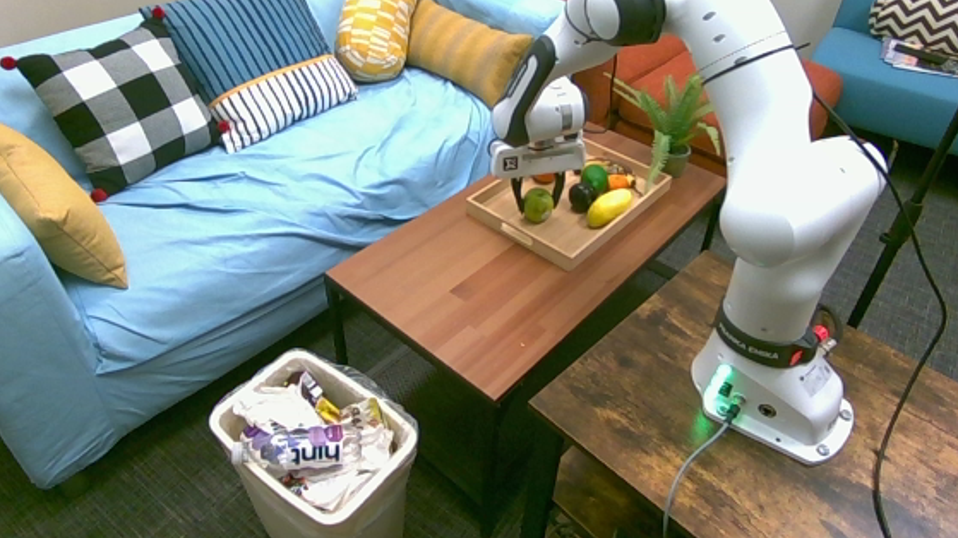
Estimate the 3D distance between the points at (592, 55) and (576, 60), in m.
0.025
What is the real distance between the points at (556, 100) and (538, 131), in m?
0.066
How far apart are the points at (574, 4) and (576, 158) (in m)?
0.426
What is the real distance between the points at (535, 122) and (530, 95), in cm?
7.7
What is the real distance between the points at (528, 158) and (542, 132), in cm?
18.1
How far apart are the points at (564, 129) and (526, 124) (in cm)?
8.7
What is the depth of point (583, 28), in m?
1.033
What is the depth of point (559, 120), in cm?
122.9
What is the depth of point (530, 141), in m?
1.228
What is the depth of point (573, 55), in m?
1.067
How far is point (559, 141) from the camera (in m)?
1.368
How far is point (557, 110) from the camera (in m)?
1.225
